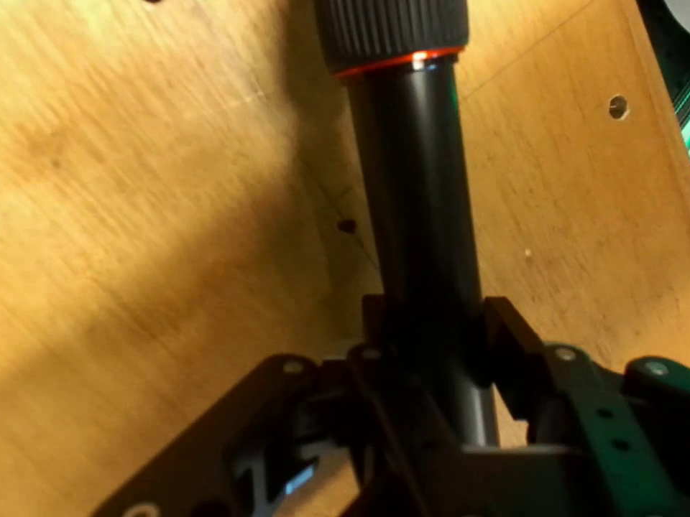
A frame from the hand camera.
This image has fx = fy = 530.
how far behind point (308, 213), depth-wise, is point (540, 212), in m?
Answer:
0.033 m.
Depth to point (59, 445), please. In m, please.
Answer:
0.158 m.
Less than 0.07 m from the camera: is that where point (76, 480) is?
Answer:
Nope.
How far away from the viewer does point (37, 381) sit, in m?
Answer:
0.153 m.
